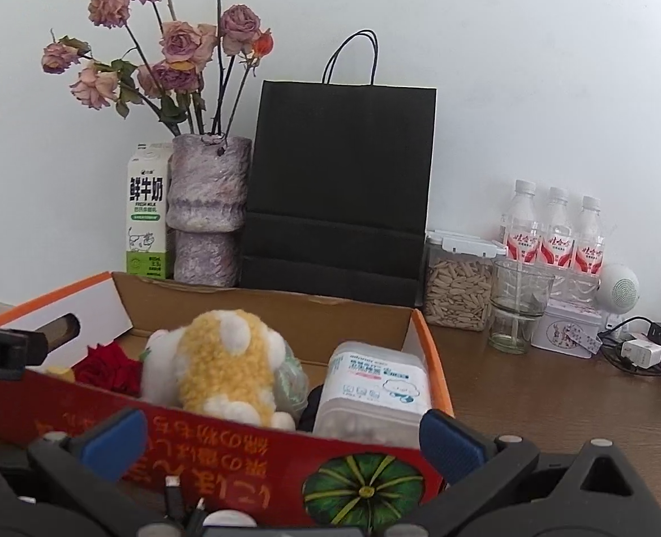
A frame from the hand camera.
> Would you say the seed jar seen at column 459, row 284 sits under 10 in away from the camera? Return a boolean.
false
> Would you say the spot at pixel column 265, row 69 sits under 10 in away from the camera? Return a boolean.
false
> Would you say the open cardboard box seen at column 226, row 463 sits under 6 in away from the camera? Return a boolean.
false
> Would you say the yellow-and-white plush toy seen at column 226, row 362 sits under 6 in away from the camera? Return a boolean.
false
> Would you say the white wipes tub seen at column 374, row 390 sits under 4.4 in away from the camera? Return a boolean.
false
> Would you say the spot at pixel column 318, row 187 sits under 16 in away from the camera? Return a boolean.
false
